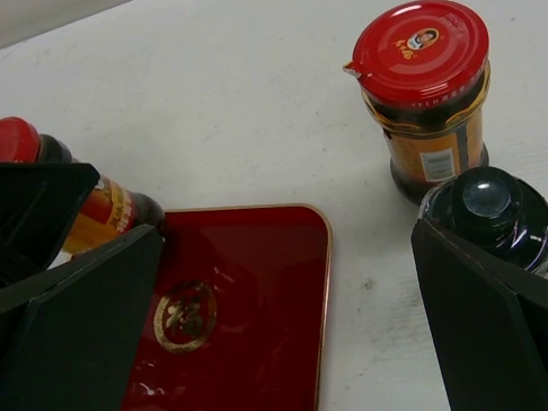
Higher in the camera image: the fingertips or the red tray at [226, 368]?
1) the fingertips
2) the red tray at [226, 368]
1
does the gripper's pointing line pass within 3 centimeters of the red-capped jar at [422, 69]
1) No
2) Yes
1
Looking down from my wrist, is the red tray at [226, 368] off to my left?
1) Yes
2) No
1
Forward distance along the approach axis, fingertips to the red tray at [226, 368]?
1.5 centimeters
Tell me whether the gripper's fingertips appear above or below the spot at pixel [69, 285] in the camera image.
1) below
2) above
2
